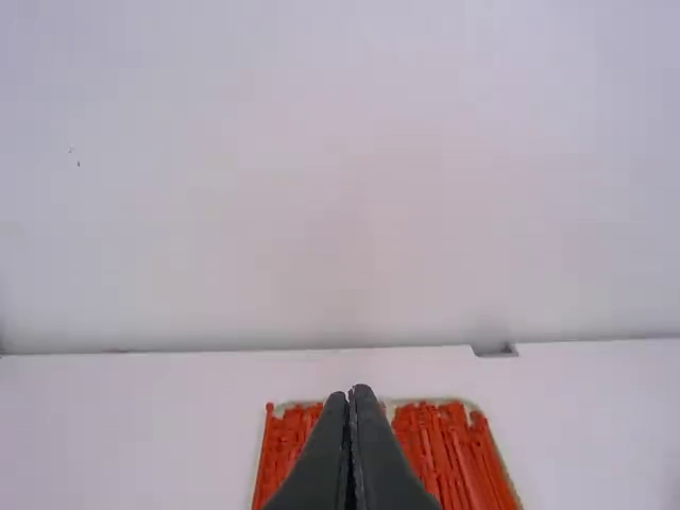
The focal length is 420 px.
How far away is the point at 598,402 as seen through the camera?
21.11 inches

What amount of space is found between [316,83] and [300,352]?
37.4 cm

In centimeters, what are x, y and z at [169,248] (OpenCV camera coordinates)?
(-24.8, -1.5, 57.1)

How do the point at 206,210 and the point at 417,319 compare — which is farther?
the point at 417,319

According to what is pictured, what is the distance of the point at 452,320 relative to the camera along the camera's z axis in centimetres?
64.9

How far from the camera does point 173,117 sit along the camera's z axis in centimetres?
50.1

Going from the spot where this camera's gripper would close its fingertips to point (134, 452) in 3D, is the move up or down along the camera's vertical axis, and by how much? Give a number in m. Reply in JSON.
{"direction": "down", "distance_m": 0.180}

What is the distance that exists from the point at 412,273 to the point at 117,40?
46.9cm

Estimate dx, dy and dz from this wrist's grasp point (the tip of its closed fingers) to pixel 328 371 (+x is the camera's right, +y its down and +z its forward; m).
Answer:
(-0.029, 0.123, 0.489)

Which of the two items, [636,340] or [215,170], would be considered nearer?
[215,170]

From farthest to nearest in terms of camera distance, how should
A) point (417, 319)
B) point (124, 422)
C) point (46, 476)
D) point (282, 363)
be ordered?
point (417, 319) > point (282, 363) > point (124, 422) > point (46, 476)

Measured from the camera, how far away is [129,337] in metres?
0.625

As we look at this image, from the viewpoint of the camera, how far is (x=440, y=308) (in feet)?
2.099

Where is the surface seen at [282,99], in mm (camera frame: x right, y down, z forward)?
(-82, -194, 502)

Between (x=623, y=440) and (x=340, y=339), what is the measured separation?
1.263 ft

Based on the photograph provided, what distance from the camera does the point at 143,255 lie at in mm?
573

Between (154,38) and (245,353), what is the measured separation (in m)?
0.423

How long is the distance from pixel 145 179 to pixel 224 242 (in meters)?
0.128

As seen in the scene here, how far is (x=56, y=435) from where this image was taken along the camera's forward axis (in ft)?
1.556

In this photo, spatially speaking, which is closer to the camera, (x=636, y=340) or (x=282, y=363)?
(x=282, y=363)

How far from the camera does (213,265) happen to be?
58.6cm

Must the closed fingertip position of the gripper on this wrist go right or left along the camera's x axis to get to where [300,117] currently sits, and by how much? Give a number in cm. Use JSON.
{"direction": "left", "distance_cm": 6.1}

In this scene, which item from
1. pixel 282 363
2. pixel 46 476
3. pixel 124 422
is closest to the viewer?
pixel 46 476

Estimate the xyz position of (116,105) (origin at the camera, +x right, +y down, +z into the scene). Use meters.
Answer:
(-0.278, -0.183, 0.490)

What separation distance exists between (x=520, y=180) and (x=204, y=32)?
43.5 centimetres

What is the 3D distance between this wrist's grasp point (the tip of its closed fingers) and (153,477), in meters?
0.437

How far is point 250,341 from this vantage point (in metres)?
0.642
